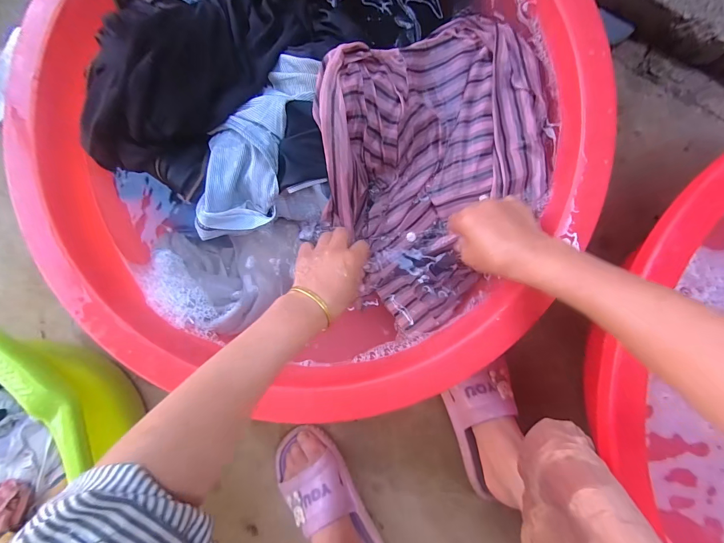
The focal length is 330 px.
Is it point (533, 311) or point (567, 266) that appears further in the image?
point (533, 311)

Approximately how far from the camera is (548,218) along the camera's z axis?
38.0 centimetres

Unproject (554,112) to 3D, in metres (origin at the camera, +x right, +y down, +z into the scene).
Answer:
(0.233, -0.193, 0.399)

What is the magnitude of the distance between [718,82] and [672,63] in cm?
8.0

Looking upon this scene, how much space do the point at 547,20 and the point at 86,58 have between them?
575 mm

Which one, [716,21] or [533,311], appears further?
[716,21]

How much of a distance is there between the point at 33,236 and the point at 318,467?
0.463 meters

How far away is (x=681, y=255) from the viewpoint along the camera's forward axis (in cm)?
33.8

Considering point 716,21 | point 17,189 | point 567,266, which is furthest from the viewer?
point 716,21

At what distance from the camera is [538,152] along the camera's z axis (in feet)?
1.298

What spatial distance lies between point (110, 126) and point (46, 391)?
11.65 inches

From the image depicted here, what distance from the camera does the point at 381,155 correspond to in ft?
1.276

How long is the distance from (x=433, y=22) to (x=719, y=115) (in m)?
0.516

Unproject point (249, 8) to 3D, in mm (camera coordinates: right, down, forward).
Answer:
(-131, -306, 382)

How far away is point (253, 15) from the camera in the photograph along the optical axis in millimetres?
382

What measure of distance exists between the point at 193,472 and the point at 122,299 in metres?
0.276

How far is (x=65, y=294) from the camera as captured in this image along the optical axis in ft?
1.224

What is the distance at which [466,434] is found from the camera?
47.4 centimetres

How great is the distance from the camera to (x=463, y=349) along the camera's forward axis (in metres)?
0.361

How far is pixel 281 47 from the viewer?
1.218ft

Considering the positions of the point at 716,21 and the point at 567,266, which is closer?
the point at 567,266

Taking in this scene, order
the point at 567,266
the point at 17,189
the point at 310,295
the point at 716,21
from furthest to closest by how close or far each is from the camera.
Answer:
the point at 716,21 → the point at 17,189 → the point at 310,295 → the point at 567,266

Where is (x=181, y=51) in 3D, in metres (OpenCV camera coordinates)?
(-0.184, -0.225, 0.336)
